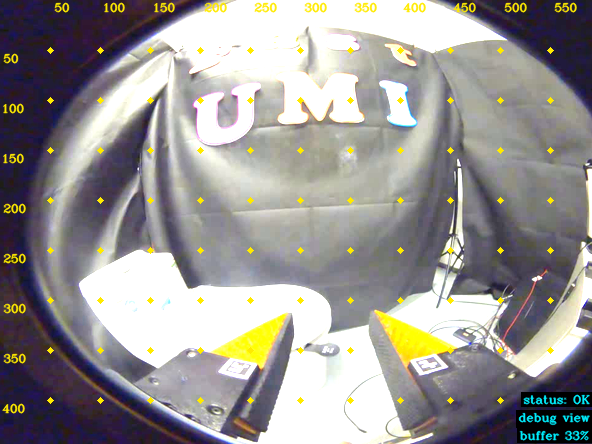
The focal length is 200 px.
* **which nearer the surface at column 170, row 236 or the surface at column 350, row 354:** surface at column 350, row 354
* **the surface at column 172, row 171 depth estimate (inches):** 26.9
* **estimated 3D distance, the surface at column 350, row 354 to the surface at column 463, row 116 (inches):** 56.4
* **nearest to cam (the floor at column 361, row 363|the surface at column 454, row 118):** floor at column 361, row 363
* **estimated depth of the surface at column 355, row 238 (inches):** 28.4
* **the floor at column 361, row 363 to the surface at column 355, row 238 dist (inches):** 21.0
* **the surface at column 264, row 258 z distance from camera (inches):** 28.3
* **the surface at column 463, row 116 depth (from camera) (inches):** 24.9
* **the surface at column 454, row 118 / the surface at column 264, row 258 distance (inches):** 49.0
